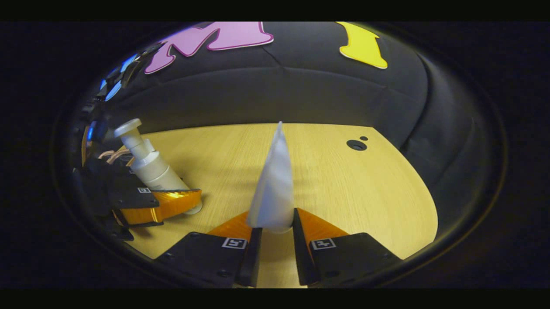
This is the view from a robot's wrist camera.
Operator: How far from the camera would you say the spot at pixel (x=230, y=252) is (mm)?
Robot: The camera is 51 mm from the spot at pixel (x=230, y=252).
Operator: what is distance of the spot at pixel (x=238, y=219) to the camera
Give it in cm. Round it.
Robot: I'd say 11 cm.
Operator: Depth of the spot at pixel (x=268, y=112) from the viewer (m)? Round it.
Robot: Approximately 0.41 m.
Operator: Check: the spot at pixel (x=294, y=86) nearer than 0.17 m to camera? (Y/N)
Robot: N.
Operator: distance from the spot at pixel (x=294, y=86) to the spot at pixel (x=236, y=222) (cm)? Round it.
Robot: I get 38 cm.
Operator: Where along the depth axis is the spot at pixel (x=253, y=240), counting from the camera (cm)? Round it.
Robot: Roughly 7 cm from the viewpoint.
